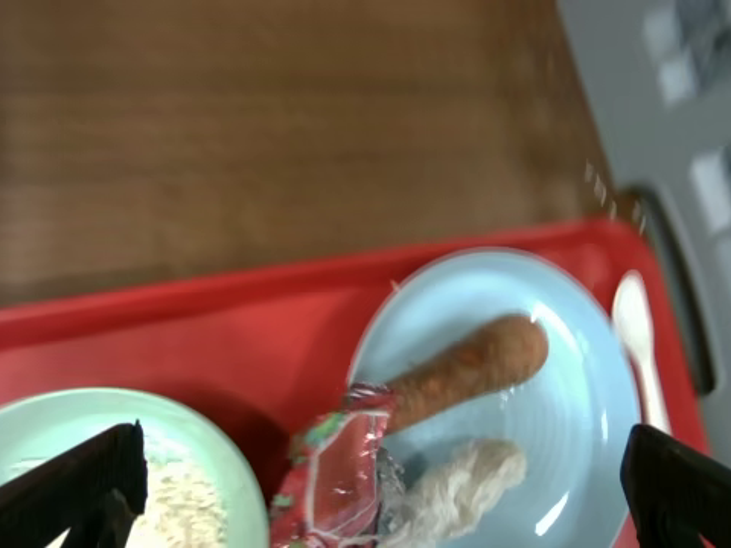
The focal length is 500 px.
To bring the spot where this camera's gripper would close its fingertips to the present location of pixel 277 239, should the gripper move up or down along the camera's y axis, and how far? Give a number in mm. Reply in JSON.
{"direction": "up", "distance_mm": 52}

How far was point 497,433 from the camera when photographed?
0.891 feet

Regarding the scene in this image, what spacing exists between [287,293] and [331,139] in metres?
0.091

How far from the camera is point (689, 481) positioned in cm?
7.3

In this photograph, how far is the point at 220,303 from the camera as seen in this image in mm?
233

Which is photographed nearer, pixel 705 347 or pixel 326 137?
pixel 326 137

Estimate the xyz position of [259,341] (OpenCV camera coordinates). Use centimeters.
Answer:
(-5.1, 3.3, 24.0)

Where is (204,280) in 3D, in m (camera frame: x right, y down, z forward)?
(-0.071, 0.003, 0.224)

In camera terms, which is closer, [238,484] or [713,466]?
[713,466]

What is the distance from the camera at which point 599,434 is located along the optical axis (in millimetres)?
293

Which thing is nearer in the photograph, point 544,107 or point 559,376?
point 559,376

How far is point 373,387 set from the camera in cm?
20.1

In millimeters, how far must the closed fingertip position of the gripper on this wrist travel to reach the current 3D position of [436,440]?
176

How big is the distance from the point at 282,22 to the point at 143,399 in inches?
8.40

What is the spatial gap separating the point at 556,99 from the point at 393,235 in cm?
16.7

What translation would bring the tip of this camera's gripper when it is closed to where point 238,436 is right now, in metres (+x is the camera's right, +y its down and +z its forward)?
(-0.062, 0.041, 0.135)

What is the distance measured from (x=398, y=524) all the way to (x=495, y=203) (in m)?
0.191

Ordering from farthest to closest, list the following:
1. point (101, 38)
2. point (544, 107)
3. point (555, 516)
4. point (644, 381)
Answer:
point (544, 107), point (644, 381), point (555, 516), point (101, 38)

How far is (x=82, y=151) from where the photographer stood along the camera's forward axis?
0.760 feet

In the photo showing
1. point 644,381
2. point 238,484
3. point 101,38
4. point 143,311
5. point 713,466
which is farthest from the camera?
point 644,381

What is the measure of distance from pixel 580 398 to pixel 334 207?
0.188m

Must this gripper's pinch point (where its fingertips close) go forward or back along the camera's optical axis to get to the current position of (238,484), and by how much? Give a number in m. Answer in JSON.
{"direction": "forward", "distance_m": 0.100}

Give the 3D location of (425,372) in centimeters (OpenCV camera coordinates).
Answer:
(2.8, 4.6, 23.0)

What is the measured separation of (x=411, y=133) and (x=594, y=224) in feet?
0.435

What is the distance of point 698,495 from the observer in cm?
7.1

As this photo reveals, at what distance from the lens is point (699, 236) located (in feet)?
0.975

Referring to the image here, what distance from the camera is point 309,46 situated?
0.281 meters
